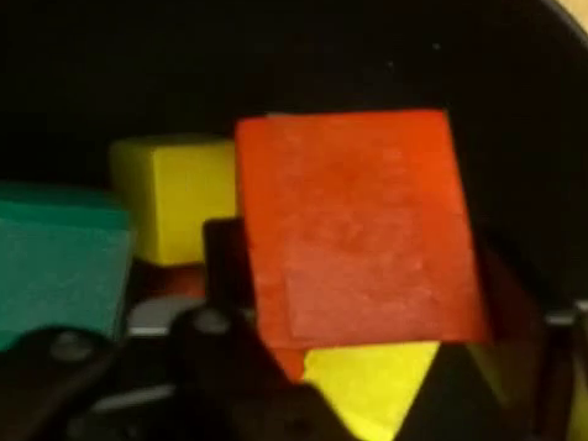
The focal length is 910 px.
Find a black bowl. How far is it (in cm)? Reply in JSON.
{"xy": [156, 3], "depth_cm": 19.6}
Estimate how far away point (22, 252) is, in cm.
18.6
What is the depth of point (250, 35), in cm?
20.5
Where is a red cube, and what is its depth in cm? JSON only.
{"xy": [360, 215], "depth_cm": 15.5}
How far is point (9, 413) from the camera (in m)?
0.10
